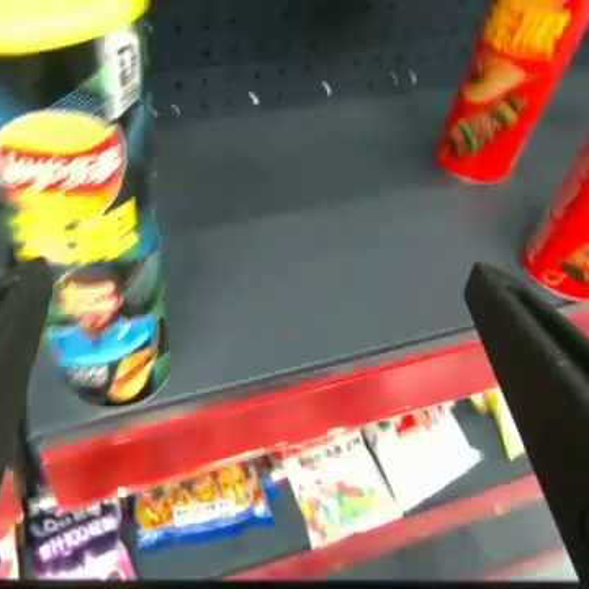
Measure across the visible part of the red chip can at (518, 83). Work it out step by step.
True size ≈ 6.2 cm
Endpoints: (472, 60), (548, 98)
Size in the image = √((548 − 472)² + (98 − 60)²) = 85 px
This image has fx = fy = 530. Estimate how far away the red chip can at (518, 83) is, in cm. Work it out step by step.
Depth = focal length × true size ÷ size in the image = 530 × 6.2 ÷ 85 = 38.7 cm
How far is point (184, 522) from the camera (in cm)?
62.6
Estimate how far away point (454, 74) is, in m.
0.55
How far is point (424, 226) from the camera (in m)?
0.40
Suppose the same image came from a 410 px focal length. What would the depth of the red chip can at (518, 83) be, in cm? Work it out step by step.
Depth = focal length × true size ÷ size in the image = 410 × 6.2 ÷ 85 = 29.9 cm
